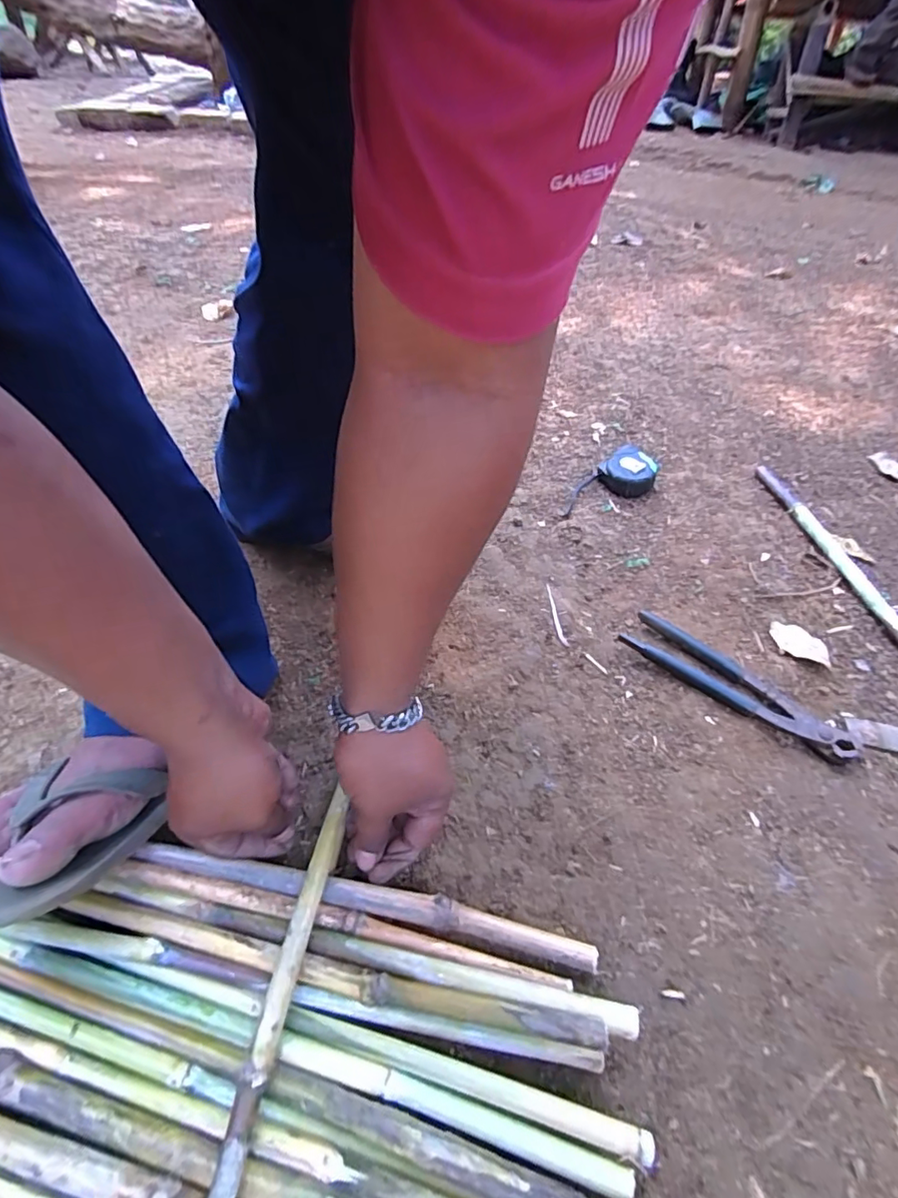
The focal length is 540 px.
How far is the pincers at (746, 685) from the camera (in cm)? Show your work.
Endpoints: (641, 621), (860, 754)
Real span: about 25.0 cm
Apparent span = sqrt((860 - 641)^2 + (754 - 621)^2) = 256 px
Depth = focal length * real span / apparent span = 540 * 25.0 / 256 = 52.7 cm
